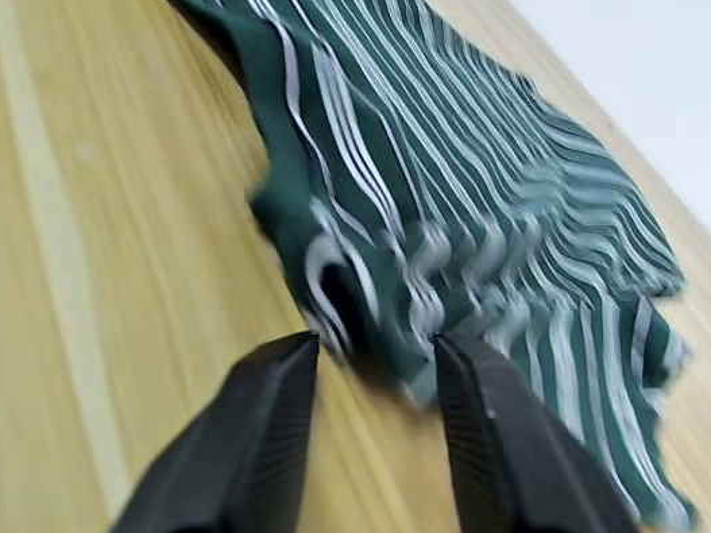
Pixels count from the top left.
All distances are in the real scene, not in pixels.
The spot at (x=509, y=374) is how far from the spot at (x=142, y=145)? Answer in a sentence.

A straight line from the spot at (x=142, y=145) to the spot at (x=509, y=374) would be 12.0 cm long.

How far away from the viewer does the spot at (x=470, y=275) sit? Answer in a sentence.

Measured from the camera, the spot at (x=470, y=275) is 14.6 cm away.

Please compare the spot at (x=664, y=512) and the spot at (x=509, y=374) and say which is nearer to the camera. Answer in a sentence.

Looking at the spot at (x=664, y=512) and the spot at (x=509, y=374), the camera sits closer to the spot at (x=509, y=374).

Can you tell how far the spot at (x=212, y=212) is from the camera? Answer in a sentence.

From where the picture was taken, the spot at (x=212, y=212) is about 12.5 cm away.

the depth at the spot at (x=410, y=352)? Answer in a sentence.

The distance from the camera to the spot at (x=410, y=352) comes out to 11.2 cm.

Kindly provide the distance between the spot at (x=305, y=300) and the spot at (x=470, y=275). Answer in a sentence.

A string stretched from the spot at (x=305, y=300) to the spot at (x=470, y=275) would measure 6.2 cm.

